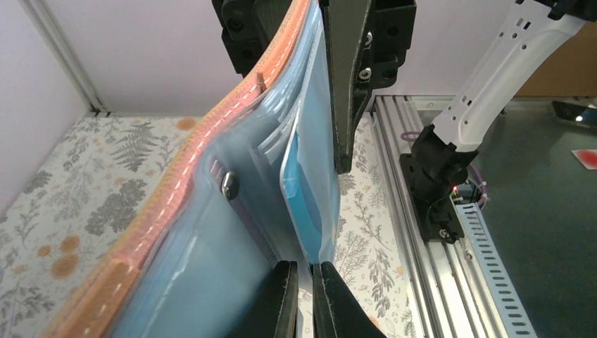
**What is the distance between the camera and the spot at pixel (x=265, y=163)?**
About 78 mm.

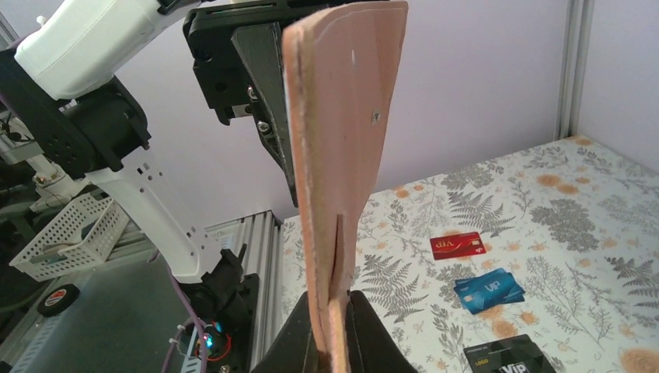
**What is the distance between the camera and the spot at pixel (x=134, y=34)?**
About 268 mm.

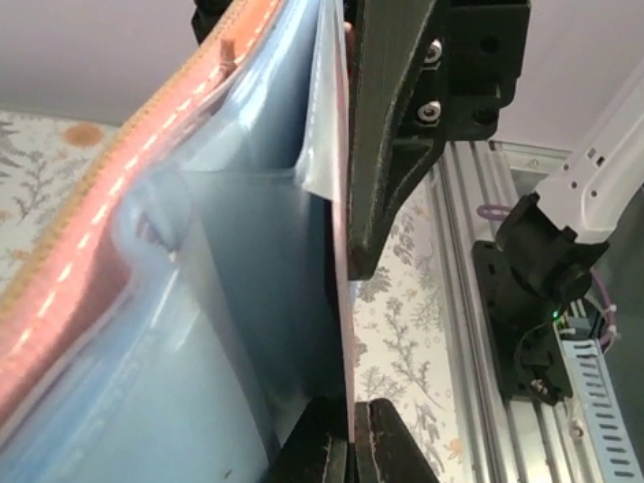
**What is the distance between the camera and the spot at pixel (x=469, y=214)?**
About 732 mm.

